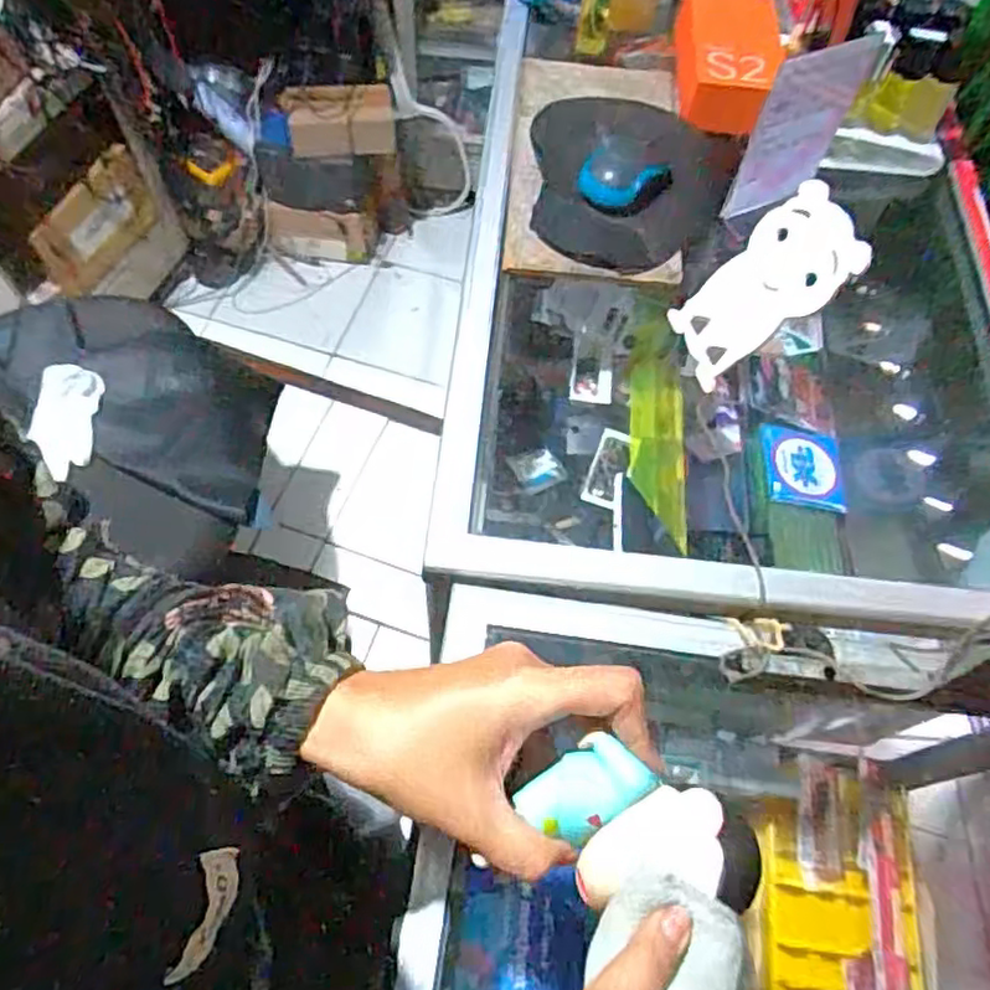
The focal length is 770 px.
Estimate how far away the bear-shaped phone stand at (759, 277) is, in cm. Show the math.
Endpoints: (688, 352), (850, 216)
Physical size ~ 16.2 cm
Apparent size = sqrt((850 - 688)**2 + (352 - 216)**2) = 212 px
Depth = focal length * physical size / apparent size = 770 * 16.2 / 212 = 58.8 cm
